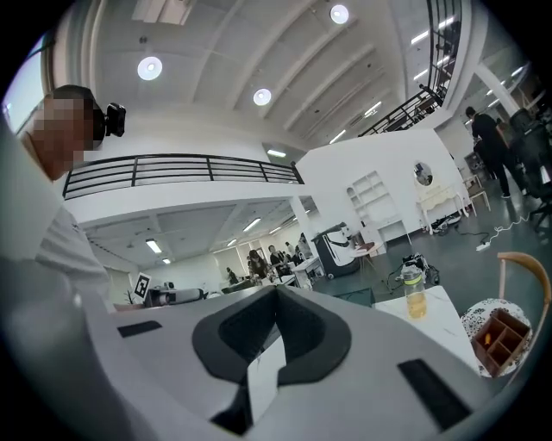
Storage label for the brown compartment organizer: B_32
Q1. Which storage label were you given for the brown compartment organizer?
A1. B_32

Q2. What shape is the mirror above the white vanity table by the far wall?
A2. Oval

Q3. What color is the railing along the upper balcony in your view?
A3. The balcony railing is black.

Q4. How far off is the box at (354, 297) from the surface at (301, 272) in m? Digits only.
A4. 2.63

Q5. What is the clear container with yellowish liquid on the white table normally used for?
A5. It is a bottle, normally used for holding liquid.

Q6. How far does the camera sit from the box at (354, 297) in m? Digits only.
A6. 0.47

